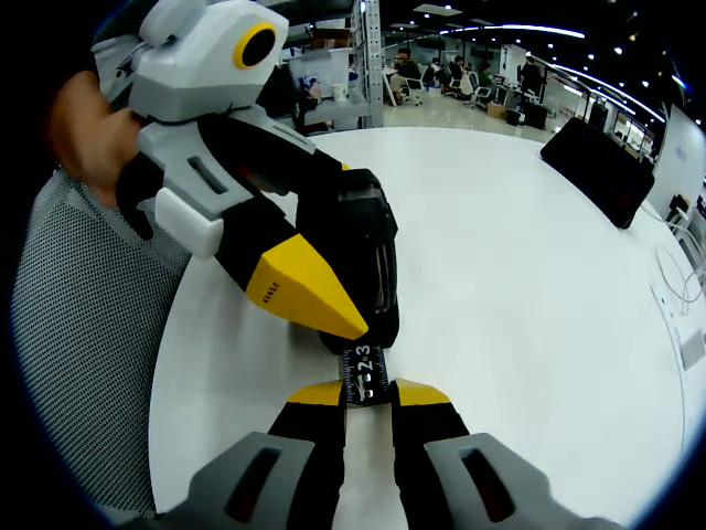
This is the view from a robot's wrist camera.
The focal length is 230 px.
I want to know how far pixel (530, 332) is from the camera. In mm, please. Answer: 128 mm.
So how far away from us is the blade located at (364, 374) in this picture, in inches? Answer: 4.5 in.
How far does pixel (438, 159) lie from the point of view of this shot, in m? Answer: 0.288 m.
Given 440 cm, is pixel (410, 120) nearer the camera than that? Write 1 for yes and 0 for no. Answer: 1
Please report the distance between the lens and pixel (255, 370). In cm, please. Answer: 12.9 cm.
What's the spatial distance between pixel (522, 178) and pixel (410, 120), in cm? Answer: 305.2 cm.
